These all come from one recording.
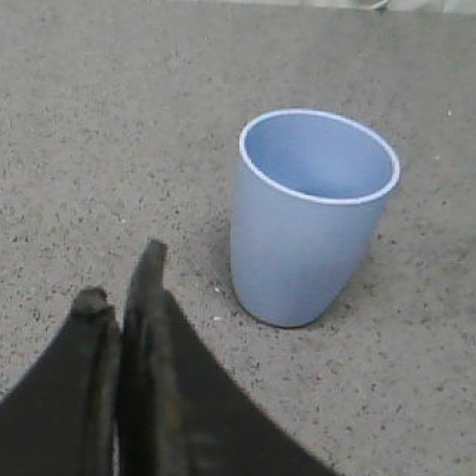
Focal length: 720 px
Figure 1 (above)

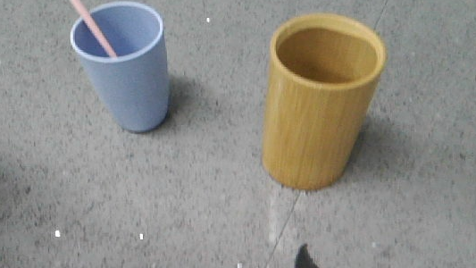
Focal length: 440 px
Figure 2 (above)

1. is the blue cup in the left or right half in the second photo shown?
Left
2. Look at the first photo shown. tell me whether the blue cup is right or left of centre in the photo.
Right
